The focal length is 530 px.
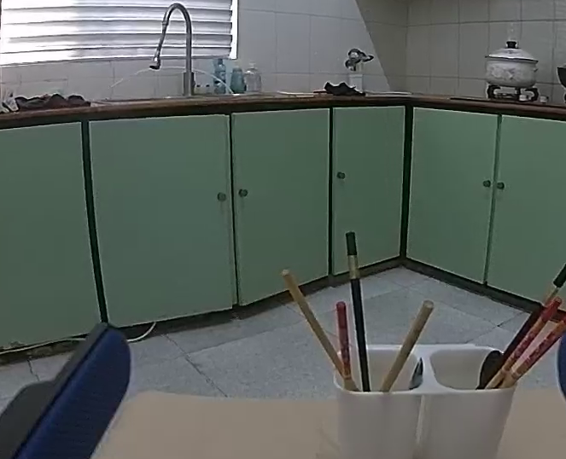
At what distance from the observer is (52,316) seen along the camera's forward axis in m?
1.570

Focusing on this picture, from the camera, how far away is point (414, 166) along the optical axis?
7.396ft

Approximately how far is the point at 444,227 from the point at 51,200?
1.553m

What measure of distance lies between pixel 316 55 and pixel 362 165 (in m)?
0.744

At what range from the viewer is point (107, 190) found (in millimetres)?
1576

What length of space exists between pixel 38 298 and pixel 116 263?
0.285m

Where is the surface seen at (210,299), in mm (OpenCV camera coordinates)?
(-260, 248, 1852)

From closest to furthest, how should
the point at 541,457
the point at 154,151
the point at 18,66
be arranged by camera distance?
the point at 541,457
the point at 154,151
the point at 18,66

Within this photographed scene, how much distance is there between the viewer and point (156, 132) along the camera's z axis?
1610mm

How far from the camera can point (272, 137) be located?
1848mm

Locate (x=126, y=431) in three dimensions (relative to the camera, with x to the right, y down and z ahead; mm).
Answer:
(-170, 216, 516)

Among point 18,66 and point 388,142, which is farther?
point 388,142

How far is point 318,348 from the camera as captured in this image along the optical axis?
171.5 centimetres

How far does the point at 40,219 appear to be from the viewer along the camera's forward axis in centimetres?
148.3

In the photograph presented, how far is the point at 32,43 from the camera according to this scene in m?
1.809

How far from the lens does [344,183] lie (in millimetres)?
2110

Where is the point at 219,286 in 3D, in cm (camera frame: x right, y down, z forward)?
(-22.6, 20.3, 186.2)

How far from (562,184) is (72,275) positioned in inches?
65.85

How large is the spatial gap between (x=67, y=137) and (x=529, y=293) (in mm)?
1712

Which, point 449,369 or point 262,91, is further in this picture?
point 262,91

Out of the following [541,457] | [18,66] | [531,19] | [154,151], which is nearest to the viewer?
[541,457]

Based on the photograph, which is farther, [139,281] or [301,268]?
[301,268]

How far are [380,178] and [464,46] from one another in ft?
3.158
